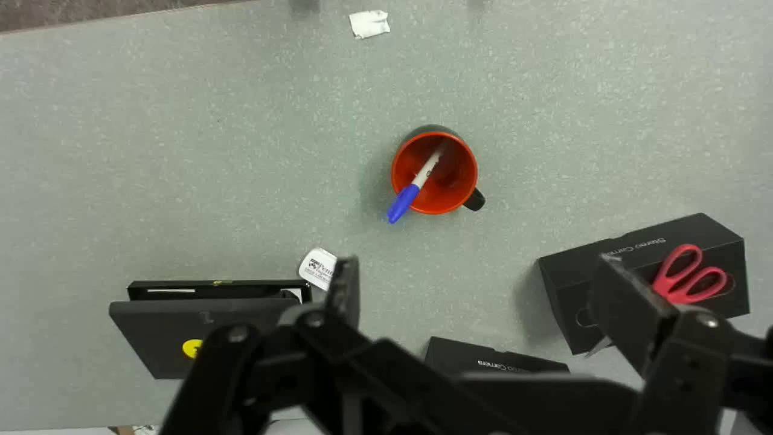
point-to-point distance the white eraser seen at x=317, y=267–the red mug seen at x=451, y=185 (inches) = 8.4
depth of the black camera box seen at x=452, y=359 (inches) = 24.3
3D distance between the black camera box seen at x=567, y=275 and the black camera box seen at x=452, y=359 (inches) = 7.7
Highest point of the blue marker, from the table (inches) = 4.5
